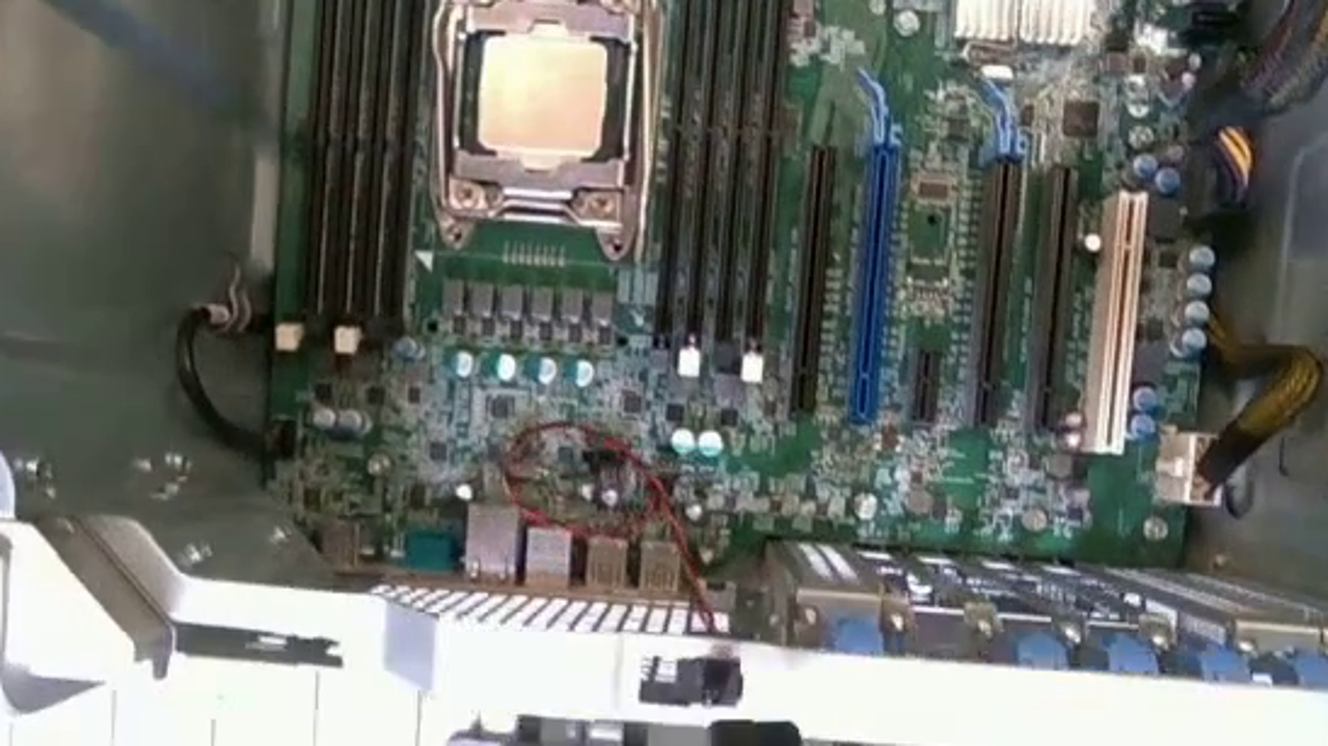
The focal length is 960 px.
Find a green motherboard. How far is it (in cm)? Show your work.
Position in the image: (748, 185)
Endpoints: (280, 233), (1185, 233)
Apparent span = 1185 - 280 = 905 px
Actual span: about 31.1 cm
Depth = focal length * actual span / apparent span = 960 * 31.1 / 905 = 33.0 cm
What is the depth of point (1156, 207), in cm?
31.8
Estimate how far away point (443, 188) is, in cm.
32.8
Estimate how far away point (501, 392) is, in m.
0.334
